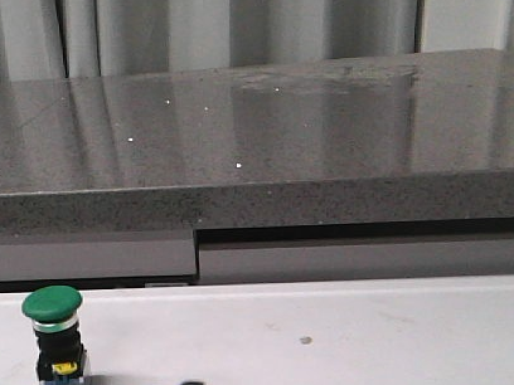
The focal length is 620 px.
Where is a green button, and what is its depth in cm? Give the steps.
Pixel: (51, 303)
Edges: (23, 304), (79, 304)
Size in pixels = 79 - 23 = 56 px
True size ≈ 3.6 cm
Distance from the camera = focal length * true size / size in pixels = 620 * 3.6 / 56 = 39.9 cm
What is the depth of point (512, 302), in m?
0.495
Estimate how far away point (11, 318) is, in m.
0.535
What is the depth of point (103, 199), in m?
0.521
